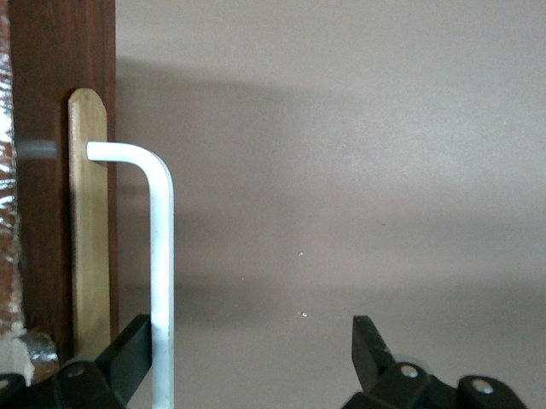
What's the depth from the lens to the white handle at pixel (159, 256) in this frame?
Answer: Around 13.2 cm.
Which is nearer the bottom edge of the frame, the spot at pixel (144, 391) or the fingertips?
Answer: The spot at pixel (144, 391).
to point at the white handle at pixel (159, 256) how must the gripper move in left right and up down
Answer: Left by 3.6 cm, then up by 4.5 cm.
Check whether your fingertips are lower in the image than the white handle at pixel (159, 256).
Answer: Yes.
